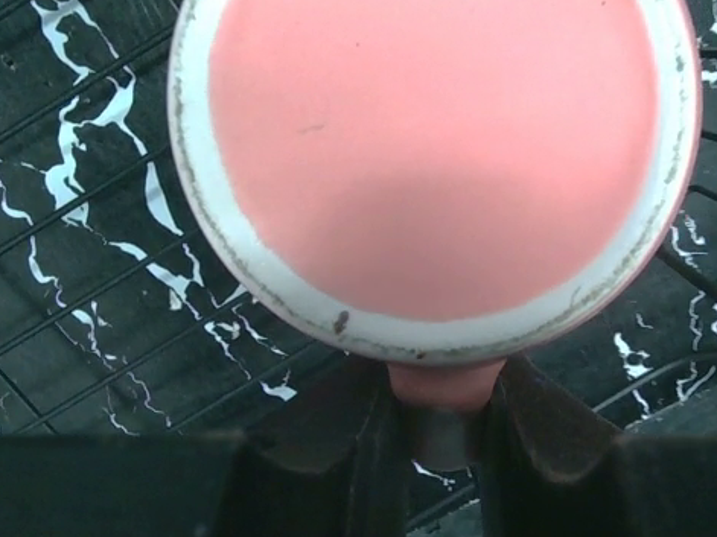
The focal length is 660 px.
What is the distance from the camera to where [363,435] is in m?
0.078

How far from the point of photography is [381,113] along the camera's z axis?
6.6 cm

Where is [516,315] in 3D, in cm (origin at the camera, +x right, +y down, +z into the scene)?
(1.7, 0.5, 7.0)

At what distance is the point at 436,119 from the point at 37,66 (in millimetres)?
194

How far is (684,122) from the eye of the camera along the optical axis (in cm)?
6.3

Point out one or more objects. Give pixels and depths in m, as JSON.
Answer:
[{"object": "pink mug", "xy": [430, 102], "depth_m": 0.065}]

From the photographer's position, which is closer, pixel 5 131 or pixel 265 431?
pixel 265 431

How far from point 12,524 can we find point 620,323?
0.827 ft

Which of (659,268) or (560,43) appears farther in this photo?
(659,268)

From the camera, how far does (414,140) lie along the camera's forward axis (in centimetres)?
6.6

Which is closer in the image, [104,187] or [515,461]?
[515,461]

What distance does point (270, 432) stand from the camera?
0.271 ft

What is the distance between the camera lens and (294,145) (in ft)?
0.230

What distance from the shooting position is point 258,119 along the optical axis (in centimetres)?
7.1

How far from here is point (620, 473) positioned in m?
0.032

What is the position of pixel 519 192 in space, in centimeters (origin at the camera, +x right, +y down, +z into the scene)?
(1.7, -0.8, 6.6)

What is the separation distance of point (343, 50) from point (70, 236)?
0.197 m
